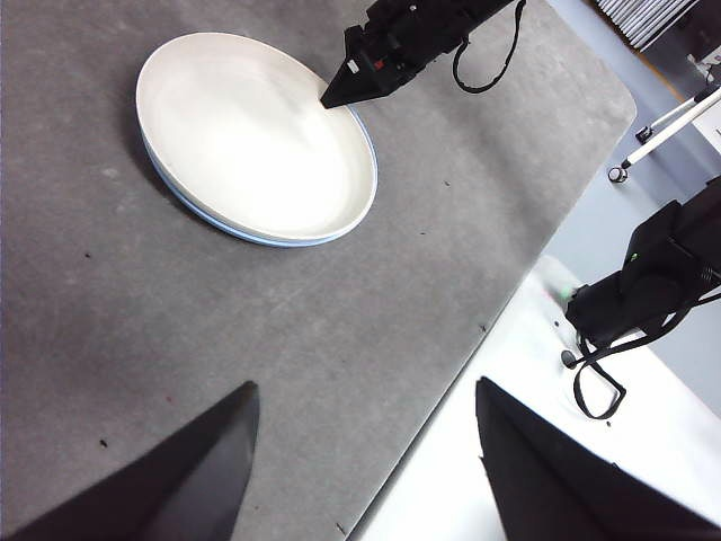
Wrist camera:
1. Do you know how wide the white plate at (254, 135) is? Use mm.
206 millimeters
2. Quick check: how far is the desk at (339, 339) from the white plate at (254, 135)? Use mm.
193 millimeters
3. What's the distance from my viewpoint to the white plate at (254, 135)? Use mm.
446 millimeters
